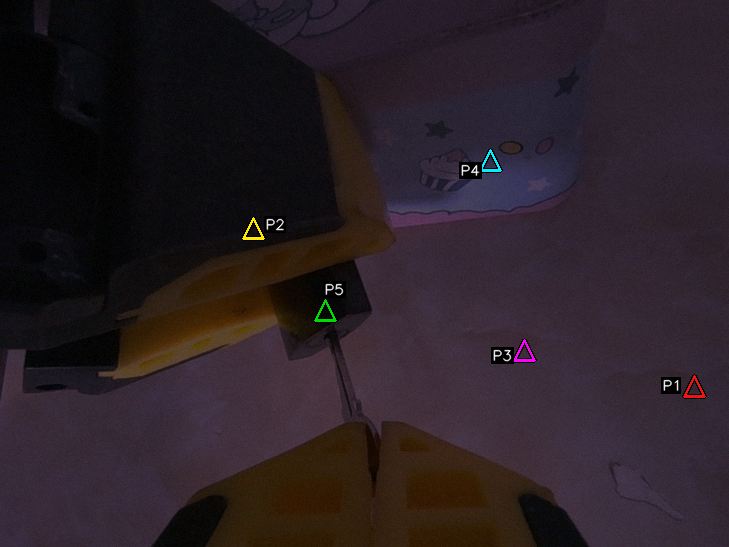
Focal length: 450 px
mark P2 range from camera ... 75 millimetres
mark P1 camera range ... 111 millimetres
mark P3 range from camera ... 129 millimetres
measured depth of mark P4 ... 121 millimetres
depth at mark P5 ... 103 millimetres
